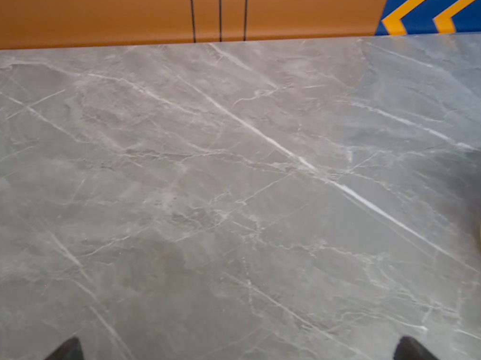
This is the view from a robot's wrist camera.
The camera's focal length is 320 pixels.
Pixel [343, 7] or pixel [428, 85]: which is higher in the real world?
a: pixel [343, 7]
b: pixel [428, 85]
a
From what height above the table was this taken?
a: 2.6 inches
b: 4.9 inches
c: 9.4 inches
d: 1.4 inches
c
